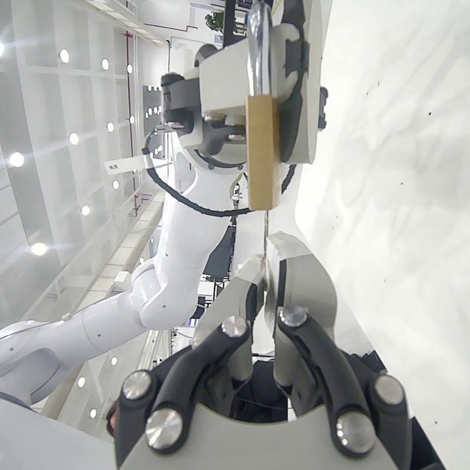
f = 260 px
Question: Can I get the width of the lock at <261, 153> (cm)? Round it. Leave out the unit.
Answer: 1

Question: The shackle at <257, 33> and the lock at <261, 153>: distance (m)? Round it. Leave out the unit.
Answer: 0.03

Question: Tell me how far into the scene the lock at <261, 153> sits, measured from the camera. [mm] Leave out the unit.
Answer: 87

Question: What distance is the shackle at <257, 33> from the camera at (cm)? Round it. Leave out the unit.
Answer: 8

